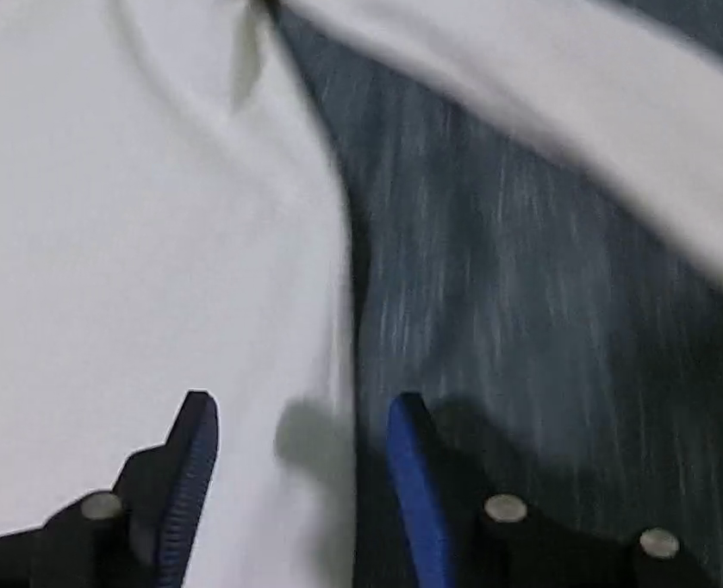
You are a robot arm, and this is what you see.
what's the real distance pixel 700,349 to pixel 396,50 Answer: The actual distance between pixel 700,349 and pixel 396,50 is close to 0.146 m.
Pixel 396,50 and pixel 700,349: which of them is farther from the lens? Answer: Between pixel 396,50 and pixel 700,349, the one lying at greater depth is pixel 396,50.
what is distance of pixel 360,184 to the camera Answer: In this image, the depth of pixel 360,184 is roughly 0.180 m.
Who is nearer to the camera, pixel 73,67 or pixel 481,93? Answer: Between pixel 73,67 and pixel 481,93, the one more in the foreground is pixel 481,93.
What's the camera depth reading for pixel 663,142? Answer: The depth of pixel 663,142 is 0.129 m.
